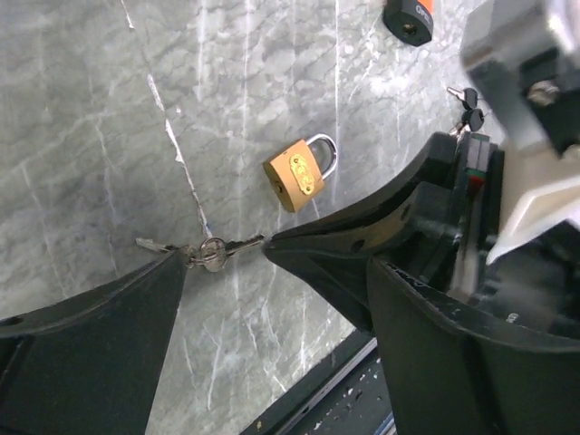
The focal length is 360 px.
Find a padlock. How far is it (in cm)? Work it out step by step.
Location: (296, 178)
Opposite edges: (290, 146), (319, 191)
Apparent size = √((319 − 290)² + (191 − 146)²) = 54 px
Physical size ≈ 3.6 cm
Depth = focal length × physical size / apparent size = 360 × 3.6 / 54 = 24.0 cm
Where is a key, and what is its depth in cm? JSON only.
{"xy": [468, 95], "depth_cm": 37.0}
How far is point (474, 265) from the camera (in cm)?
11.6
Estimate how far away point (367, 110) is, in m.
0.278
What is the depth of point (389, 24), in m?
0.284
